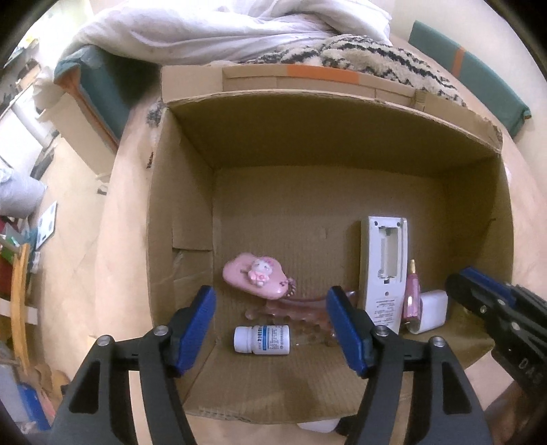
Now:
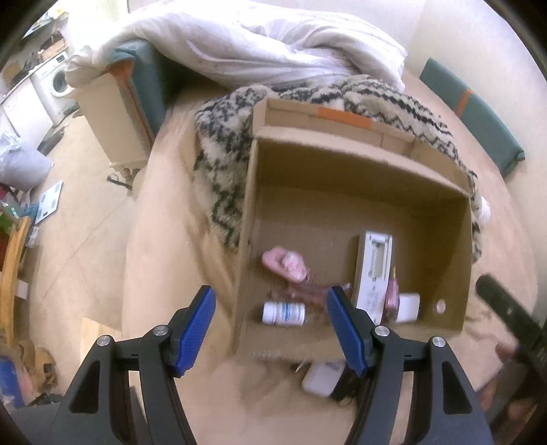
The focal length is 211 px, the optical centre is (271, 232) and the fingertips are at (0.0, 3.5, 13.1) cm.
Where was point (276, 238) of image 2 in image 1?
[246, 239]
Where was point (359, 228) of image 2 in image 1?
[360, 211]
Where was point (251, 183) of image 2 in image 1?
[162, 167]
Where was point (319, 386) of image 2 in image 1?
[318, 426]
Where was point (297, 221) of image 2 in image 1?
[273, 211]
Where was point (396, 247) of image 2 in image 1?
[413, 232]
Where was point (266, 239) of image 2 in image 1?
[232, 242]
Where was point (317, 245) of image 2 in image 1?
[303, 242]
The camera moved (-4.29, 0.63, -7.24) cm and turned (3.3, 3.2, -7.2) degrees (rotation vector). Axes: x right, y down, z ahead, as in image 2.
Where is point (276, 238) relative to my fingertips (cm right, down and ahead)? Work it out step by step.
Match in image 1: (246, 239)
Lens distortion: small
With the camera's turn undone = (246, 239) rotated by (-3.3, -3.2, 7.2) degrees = (232, 247)
Parallax in x = 232 - 276 = -44 px
Pixels from centre = 232 - 271 = -39 px
Depth = (focal length · move right - pixels from centre · move ahead) / parallax = (211 · (-4.29) - (-39) · (-7.24)) / (-44) = (-905.19 - 282.36) / (-44) = -1187.55 / (-44) = 27.0 cm
Right of the camera = (x - centre x) · depth / focal length = (276 - 271) · 27.0 / 211 = 0.6 cm
Down from the camera = (y - centre y) · depth / focal length = (238 - 232) · 27.0 / 211 = 0.8 cm
From the fingertips = (right, down, depth) - fingertips = (0.6, 0.8, 27.0) - (0.0, 3.5, 13.1) = (0.6, -2.7, 13.9) cm
Would the fingertips close on that exact spot? no
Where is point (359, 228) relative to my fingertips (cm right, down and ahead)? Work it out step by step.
Match in image 1: (360, 211)
Lens distortion: too large to triangulate
Estimated depth ≈ 26.8 cm
Right of the camera ≈ 12.0 cm
Down from the camera ≈ -0.6 cm
From the fingertips = (right, down, depth) - fingertips = (12.0, -0.6, 26.8) - (0.0, 3.5, 13.1) = (12.0, -4.1, 13.7) cm
Would the fingertips close on that exact spot? no
